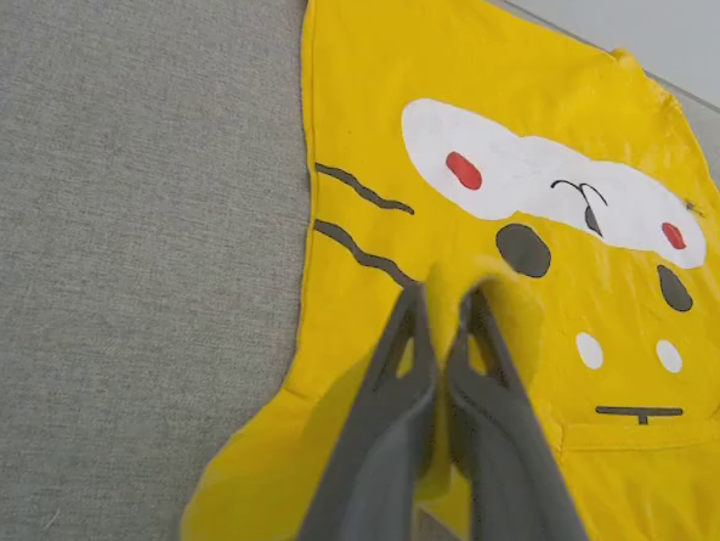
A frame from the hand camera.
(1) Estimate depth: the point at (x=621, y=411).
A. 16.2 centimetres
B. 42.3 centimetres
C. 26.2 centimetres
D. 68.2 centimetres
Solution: C.
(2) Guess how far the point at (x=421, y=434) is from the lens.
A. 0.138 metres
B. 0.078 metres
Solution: B.
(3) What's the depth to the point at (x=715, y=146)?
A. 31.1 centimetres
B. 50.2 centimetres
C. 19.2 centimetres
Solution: B.
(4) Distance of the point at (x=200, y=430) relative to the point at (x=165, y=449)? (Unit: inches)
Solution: 0.4 inches
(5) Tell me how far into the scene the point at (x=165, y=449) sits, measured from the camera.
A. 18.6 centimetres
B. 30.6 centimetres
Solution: A.
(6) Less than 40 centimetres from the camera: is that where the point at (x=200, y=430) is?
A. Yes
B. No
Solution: A.
